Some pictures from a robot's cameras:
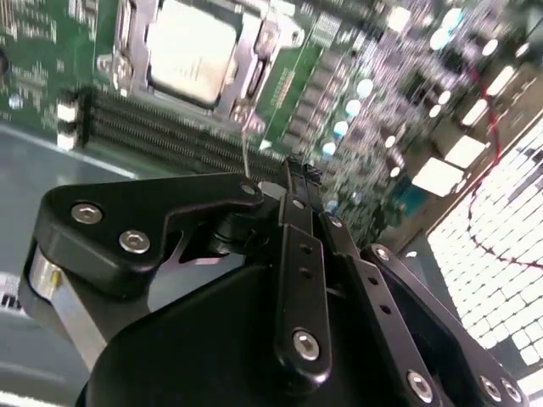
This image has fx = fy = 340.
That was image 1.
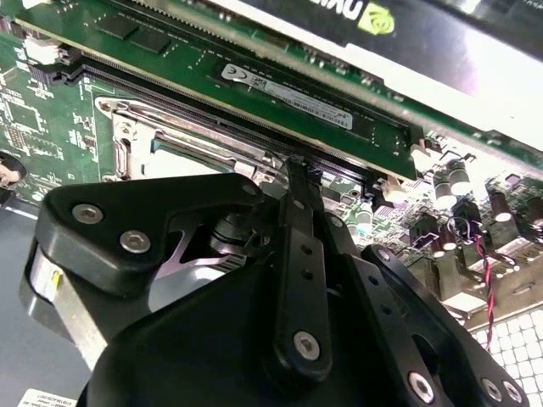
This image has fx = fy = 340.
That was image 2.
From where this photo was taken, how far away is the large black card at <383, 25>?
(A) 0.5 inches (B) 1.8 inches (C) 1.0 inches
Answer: (B) 1.8 inches
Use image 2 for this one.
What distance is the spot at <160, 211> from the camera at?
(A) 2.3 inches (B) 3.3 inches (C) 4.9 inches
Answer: (B) 3.3 inches
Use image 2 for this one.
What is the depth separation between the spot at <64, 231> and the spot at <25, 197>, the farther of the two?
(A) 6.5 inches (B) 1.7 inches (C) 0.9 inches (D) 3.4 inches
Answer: (A) 6.5 inches
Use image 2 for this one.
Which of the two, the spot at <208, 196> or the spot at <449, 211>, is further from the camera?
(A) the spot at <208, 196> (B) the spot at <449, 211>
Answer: (B) the spot at <449, 211>
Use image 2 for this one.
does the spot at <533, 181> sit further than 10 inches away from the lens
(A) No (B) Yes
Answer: (A) No
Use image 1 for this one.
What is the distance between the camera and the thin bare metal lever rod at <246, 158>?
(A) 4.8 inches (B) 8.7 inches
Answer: (B) 8.7 inches
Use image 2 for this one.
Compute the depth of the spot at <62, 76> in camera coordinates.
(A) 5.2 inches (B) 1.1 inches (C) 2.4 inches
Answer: (A) 5.2 inches
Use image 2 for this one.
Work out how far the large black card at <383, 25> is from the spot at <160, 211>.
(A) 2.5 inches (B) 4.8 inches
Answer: (A) 2.5 inches
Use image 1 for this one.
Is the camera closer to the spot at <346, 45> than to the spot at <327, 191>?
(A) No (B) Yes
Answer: (B) Yes
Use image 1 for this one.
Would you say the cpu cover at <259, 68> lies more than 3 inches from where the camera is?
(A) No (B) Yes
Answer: (B) Yes
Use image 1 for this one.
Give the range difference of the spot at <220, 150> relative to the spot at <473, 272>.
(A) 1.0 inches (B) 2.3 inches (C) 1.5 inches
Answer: (B) 2.3 inches
